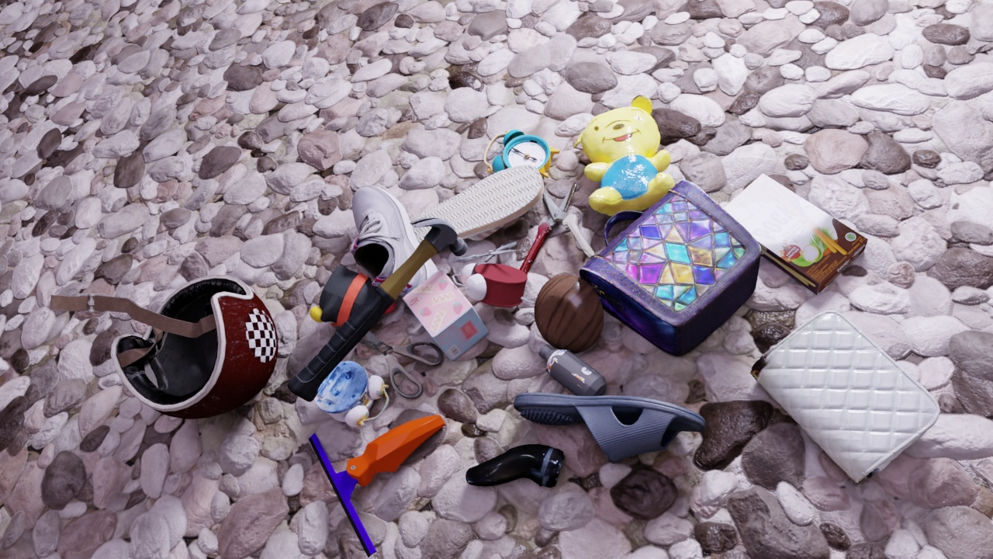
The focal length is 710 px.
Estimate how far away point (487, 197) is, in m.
1.203
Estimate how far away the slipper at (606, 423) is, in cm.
96.2
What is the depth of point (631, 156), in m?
1.140
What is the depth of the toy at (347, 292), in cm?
117.4
